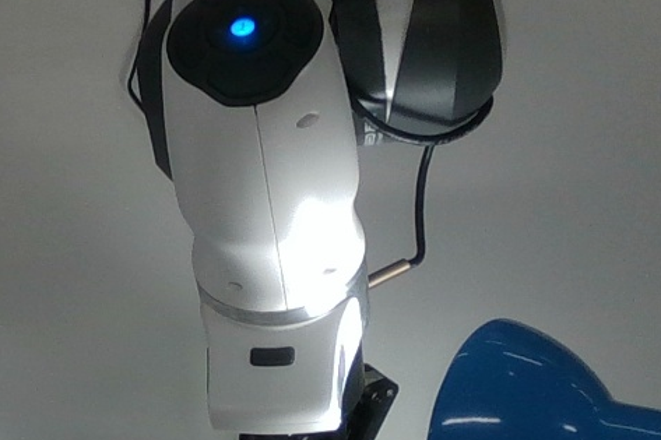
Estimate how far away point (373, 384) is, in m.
0.744
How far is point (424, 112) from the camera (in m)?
0.621
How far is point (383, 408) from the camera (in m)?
0.750
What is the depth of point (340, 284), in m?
0.606
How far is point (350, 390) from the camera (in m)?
0.674
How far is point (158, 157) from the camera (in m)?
0.634
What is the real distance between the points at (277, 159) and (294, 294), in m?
0.079
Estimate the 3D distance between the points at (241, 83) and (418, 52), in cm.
12.1
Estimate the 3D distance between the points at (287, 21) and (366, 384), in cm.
26.7
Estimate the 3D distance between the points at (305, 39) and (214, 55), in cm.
3.9
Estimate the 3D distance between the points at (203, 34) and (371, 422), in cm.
29.4
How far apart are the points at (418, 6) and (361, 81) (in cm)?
4.3
